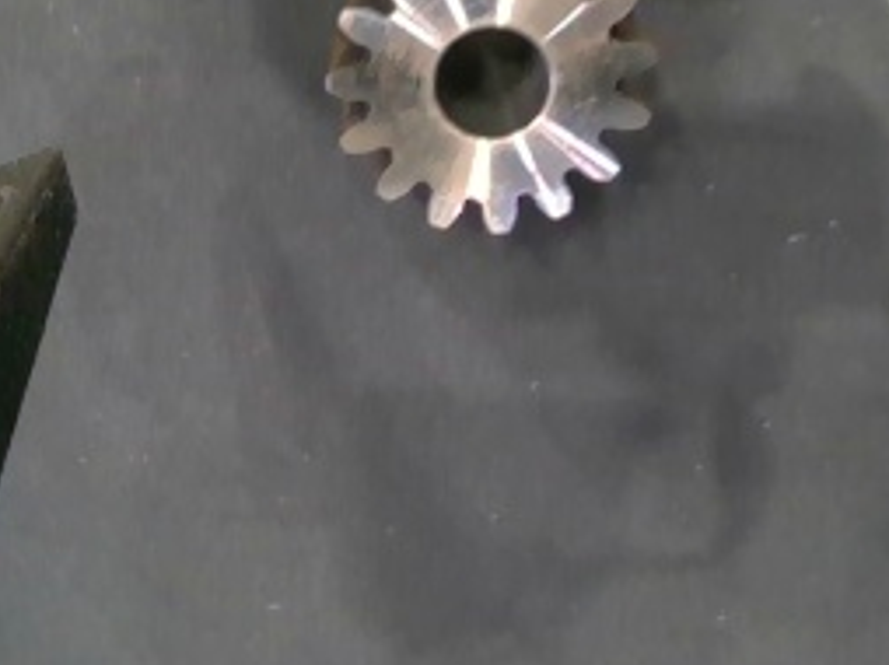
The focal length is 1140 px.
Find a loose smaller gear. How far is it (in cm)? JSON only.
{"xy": [484, 75], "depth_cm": 15.5}
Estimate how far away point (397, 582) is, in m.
0.216
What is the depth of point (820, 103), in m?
0.177
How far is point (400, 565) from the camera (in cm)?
21.4
